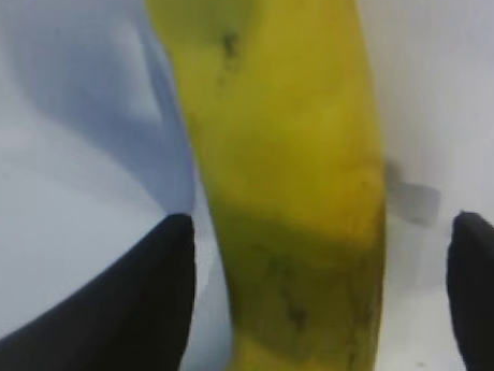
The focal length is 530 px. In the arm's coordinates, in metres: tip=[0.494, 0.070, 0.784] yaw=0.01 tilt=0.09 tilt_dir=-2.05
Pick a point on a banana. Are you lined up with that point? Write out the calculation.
Banana: at (270, 87)
Where the gripper would land: (323, 268)
Error right in the image ≈ -0.008 m
Error up in the image ≈ 0.051 m
Image right, in the arm's axes = (cos(yaw), sin(yaw)) = (cos(0.01), sin(0.01)) = (1.000, 0.010)
Image up, in the arm's axes = (-sin(yaw), cos(yaw)) = (-0.010, 1.000)
Move = error right × image right + error up × image up = -0.008 × (1.000, 0.010) + 0.051 × (-0.010, 1.000) = (-0.009, 0.051) m
Goal = tip + move = (0.494, 0.070) + (-0.009, 0.051) = (0.485, 0.121) m
Distance to move = √((-0.009)² + 0.051²) = 0.052 m
Lined up (within 0.02 m)? 0.052 ≥ 0.02, so no
